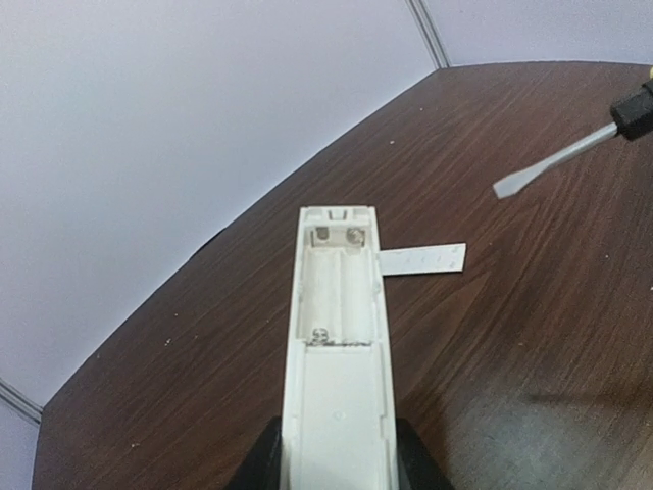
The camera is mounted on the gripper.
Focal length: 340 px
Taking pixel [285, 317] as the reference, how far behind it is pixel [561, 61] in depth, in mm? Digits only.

134

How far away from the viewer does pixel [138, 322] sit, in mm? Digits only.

473

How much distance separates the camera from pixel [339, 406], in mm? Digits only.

82

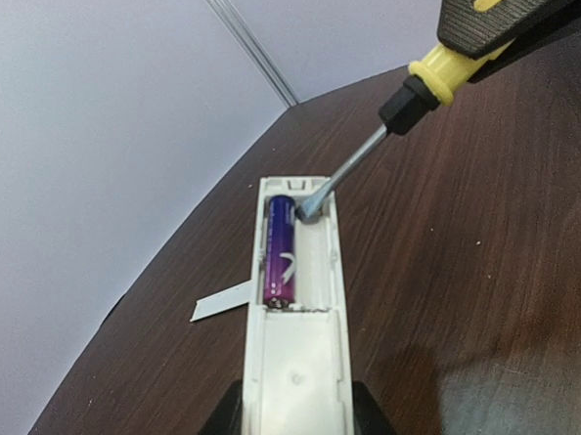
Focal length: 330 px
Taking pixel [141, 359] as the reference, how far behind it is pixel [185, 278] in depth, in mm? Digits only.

89

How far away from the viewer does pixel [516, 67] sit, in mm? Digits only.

326

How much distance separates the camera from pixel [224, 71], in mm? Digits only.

729

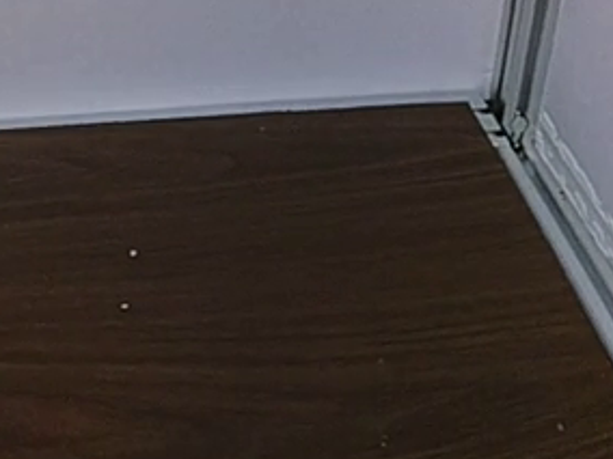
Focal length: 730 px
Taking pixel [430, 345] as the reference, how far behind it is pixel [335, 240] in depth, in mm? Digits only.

57

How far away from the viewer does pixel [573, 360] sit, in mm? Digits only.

319

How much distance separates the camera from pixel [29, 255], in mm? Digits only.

373

